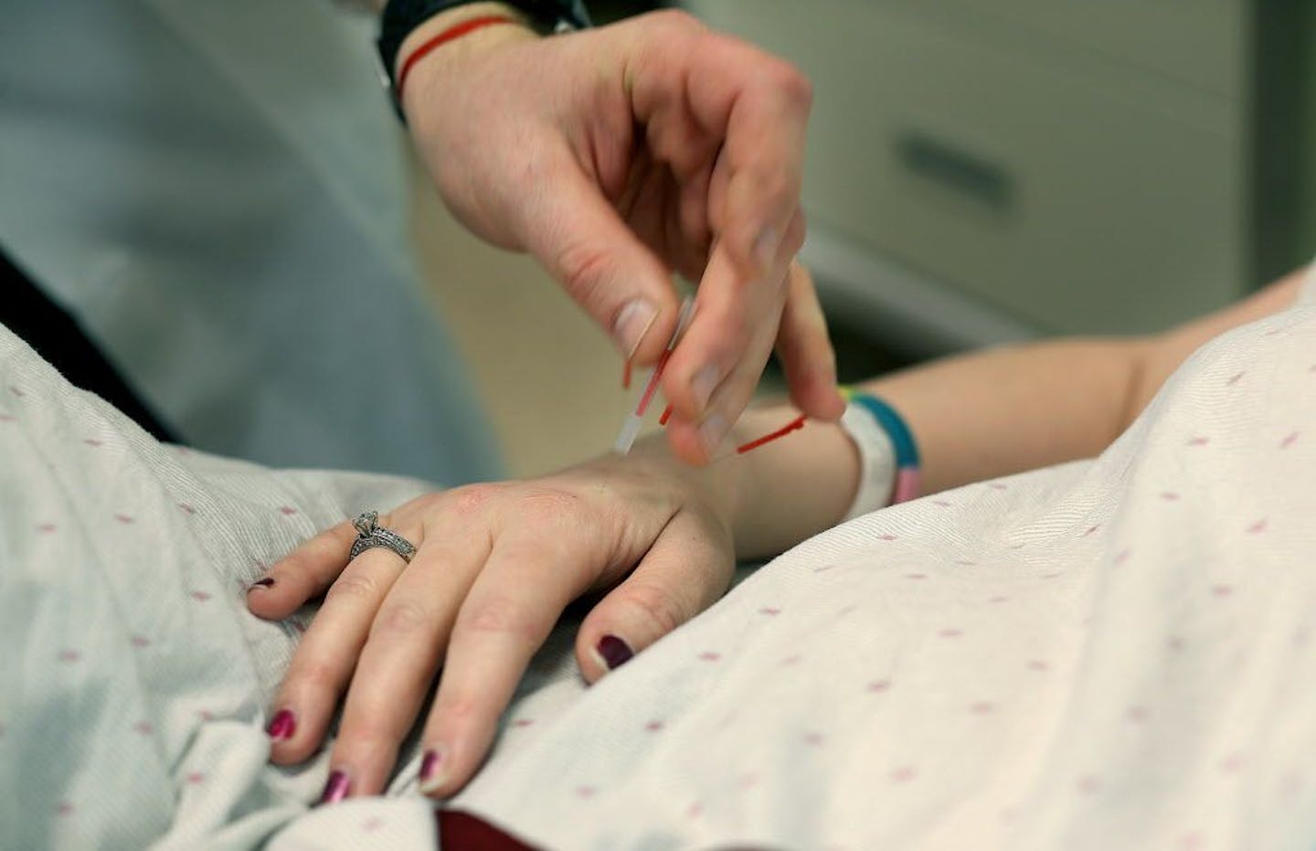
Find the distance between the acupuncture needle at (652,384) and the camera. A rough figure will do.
65cm
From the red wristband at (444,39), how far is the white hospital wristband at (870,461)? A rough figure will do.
21cm
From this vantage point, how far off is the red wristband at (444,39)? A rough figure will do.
76cm
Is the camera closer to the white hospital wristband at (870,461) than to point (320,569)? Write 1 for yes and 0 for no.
0
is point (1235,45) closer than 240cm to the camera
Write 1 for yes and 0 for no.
1
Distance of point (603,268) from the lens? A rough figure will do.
64cm
